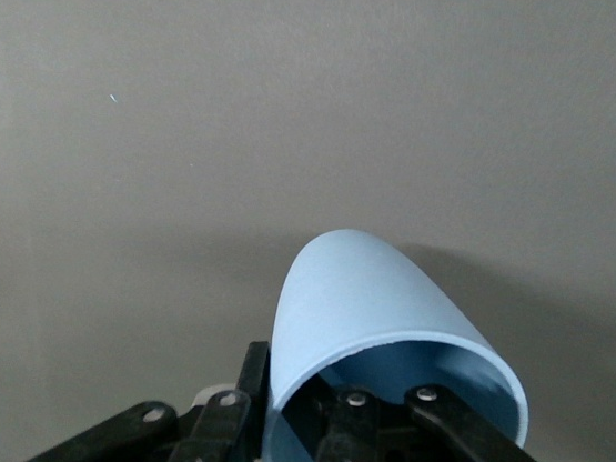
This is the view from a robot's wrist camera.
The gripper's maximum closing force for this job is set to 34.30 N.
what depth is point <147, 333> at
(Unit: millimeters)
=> ~371mm.
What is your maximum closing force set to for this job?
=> My maximum closing force is set to 34.30 N.
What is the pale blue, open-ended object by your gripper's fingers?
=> A cup
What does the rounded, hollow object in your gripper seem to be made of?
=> Plastic
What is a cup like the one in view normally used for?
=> It is normally used for holding drinks.
